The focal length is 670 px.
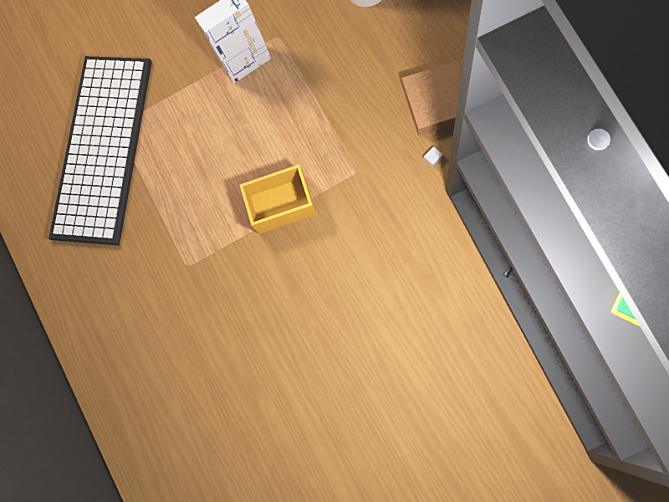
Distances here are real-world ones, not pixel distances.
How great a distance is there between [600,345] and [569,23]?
0.40m

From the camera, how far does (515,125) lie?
2.582 feet

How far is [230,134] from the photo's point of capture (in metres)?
1.22

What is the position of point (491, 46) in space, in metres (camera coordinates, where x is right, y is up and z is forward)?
(0.147, 0.192, 0.631)

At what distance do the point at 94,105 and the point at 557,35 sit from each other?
901mm

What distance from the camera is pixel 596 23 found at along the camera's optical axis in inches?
17.49

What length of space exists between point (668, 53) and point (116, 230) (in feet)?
3.17

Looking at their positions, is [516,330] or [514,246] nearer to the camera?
[514,246]

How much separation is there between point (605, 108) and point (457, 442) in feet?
2.04

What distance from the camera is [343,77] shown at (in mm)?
1215

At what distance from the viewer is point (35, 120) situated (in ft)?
4.17

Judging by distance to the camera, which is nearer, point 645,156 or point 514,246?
point 645,156

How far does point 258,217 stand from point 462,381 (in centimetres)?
44.2

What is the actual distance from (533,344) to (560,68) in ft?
1.81

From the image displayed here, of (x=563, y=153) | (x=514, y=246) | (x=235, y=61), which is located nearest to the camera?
(x=563, y=153)

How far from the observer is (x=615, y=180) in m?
0.59

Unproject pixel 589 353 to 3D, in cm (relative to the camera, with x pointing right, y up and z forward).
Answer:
(33.6, -13.5, 88.3)

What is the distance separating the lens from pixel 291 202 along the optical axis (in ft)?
3.84

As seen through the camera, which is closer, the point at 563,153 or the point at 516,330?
the point at 563,153

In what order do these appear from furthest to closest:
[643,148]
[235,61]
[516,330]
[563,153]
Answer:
[235,61], [516,330], [563,153], [643,148]

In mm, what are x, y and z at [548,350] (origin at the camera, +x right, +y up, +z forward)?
(336, -155, 1052)

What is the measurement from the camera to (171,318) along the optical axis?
1154mm

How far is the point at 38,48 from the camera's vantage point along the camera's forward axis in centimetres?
130.5
